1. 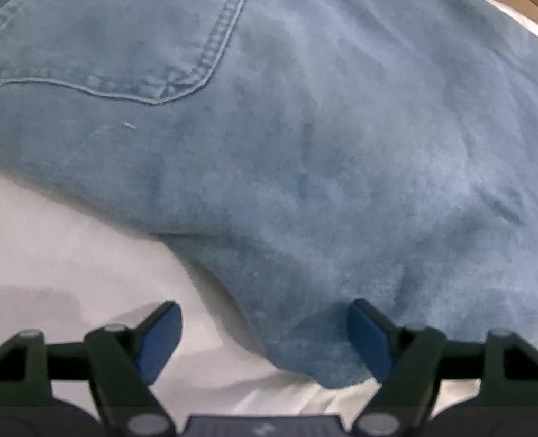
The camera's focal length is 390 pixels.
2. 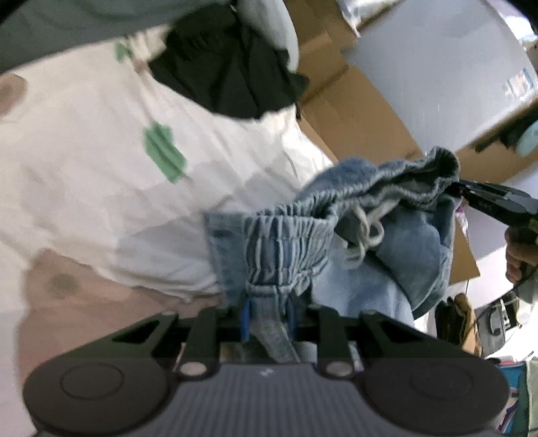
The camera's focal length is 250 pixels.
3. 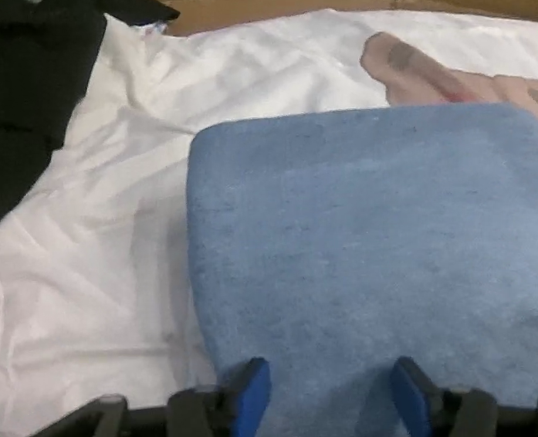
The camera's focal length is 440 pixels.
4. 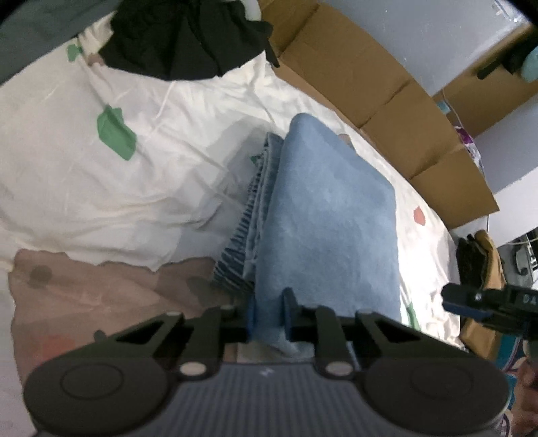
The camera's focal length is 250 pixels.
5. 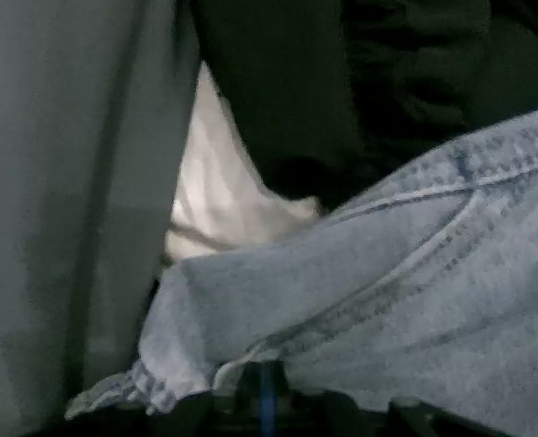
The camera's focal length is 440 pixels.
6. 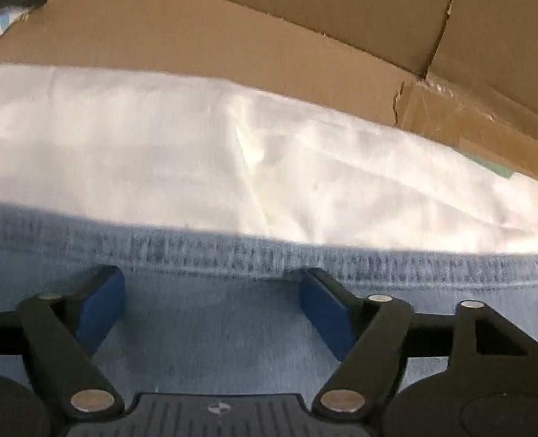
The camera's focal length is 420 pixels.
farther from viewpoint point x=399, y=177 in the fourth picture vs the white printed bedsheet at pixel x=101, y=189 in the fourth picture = point x=399, y=177 in the fourth picture
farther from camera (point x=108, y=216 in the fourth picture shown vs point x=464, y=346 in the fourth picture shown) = point x=464, y=346 in the fourth picture shown
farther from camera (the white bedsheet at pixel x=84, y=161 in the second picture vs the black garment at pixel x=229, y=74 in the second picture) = black garment
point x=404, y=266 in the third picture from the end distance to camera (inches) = 16.0
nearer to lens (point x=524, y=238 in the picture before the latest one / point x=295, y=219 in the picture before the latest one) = point x=524, y=238 in the picture before the latest one
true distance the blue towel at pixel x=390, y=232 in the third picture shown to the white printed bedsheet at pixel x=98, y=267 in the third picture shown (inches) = 6.3
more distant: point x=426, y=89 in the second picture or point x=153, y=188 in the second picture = point x=426, y=89 in the second picture
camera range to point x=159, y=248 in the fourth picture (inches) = 8.4
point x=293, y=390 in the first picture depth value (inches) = 5.7
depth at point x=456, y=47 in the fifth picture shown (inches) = 6.0
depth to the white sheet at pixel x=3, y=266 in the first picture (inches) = 6.0
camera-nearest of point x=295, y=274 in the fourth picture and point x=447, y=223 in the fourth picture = point x=295, y=274 in the fourth picture
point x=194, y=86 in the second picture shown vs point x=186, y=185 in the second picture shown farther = point x=194, y=86 in the second picture shown
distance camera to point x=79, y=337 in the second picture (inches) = 4.8
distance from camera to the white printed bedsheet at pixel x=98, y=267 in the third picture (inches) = 9.2
